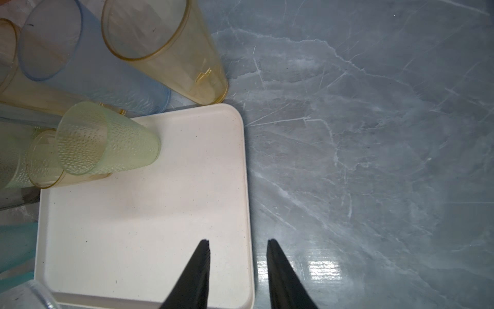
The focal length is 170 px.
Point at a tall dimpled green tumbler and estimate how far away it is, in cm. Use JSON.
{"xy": [129, 143], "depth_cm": 20.9}
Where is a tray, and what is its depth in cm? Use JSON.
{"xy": [124, 226], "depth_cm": 27.9}
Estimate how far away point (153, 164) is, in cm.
27.9
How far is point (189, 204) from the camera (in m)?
0.258
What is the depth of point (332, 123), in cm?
22.7
